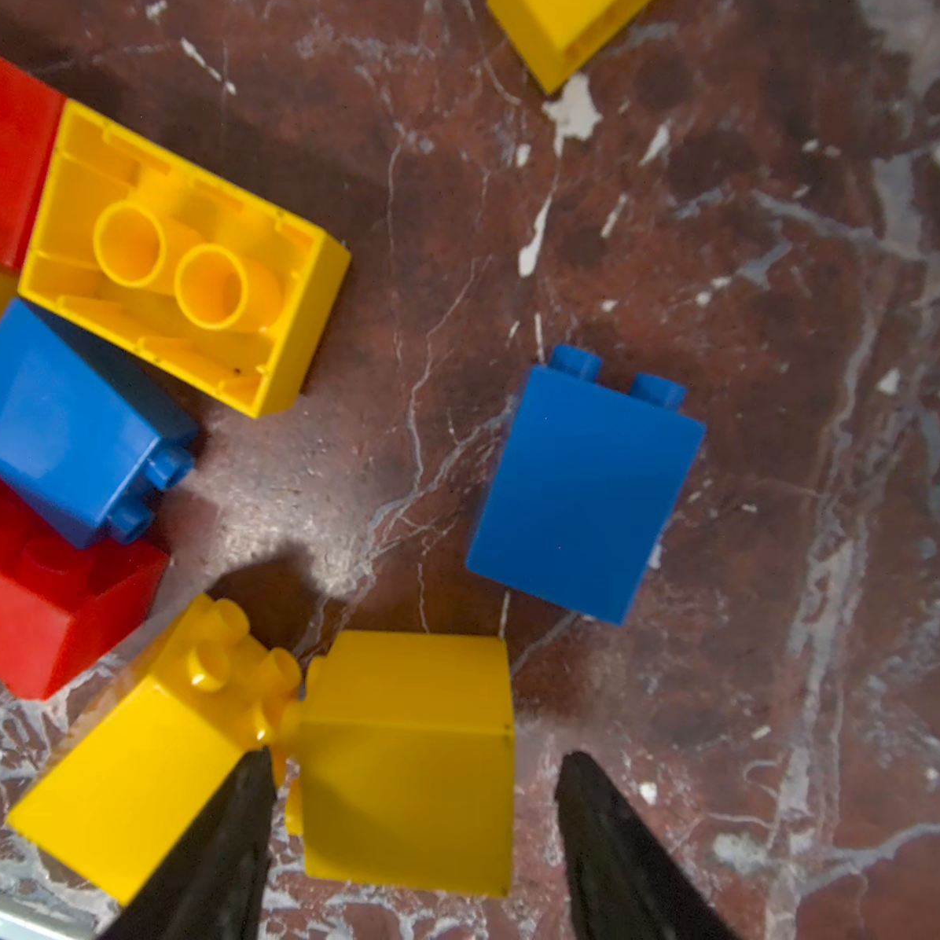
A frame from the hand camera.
Treating the image as a 2D array with row 0 at the bottom, is the yellow brick seen at [211, 702] in a higher-numbered row than the blue lego seen at [599, 453]? Return JSON. Answer: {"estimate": "no"}
If you stood in front of the camera looking at it, would the yellow brick seen at [211, 702] be on your right? Return JSON. Answer: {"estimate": "yes"}
Which direction, left or right, would a camera pan that heads away from the yellow brick seen at [211, 702]? Return JSON. Answer: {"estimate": "right"}
